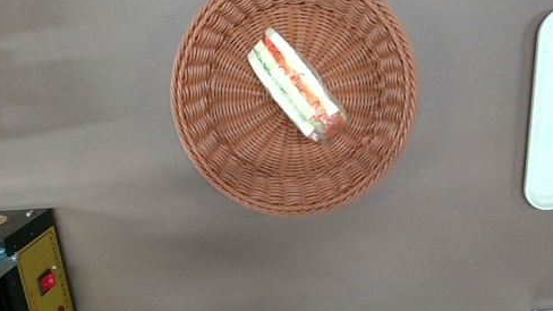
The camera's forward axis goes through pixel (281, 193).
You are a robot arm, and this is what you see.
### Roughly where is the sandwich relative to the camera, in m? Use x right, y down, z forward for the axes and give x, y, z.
0.016, -0.116, 0.476

